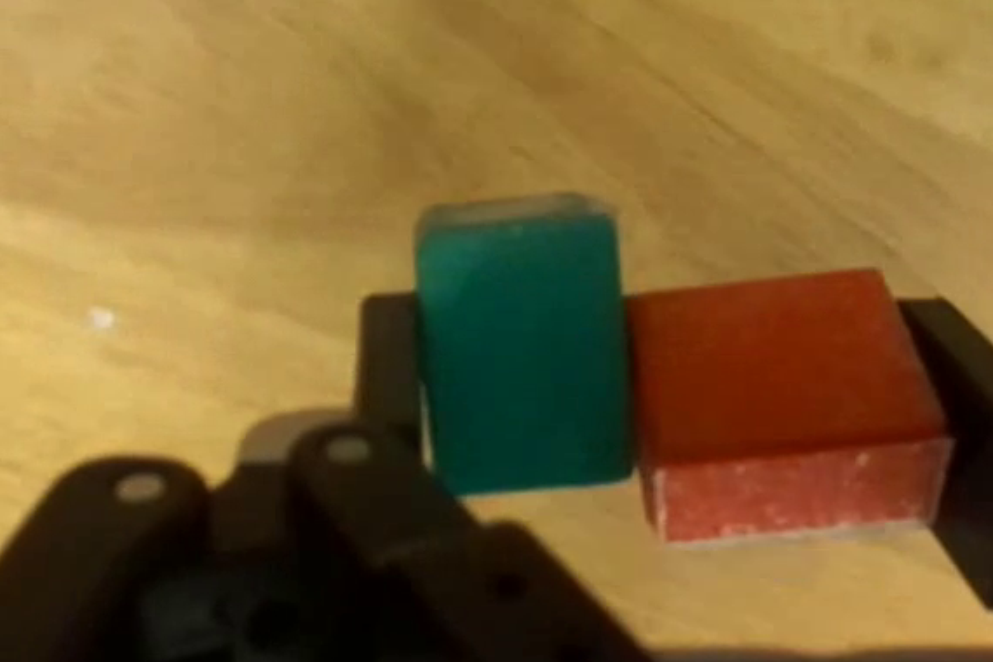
In pixel coordinates, is x of the green block @ column 520, row 286 minus x of the red block @ column 783, row 394 negative or positive?
(A) positive
(B) negative
(B)
Reading the photo row by row from the bottom, which of the green block @ column 520, row 286 or the red block @ column 783, row 394 would you reach first?
(A) the green block
(B) the red block
(B)
Panning a tight window horizontally from the green block @ column 520, row 286 toward the red block @ column 783, row 394: is that a pan to the left or right?
(A) left
(B) right
(B)
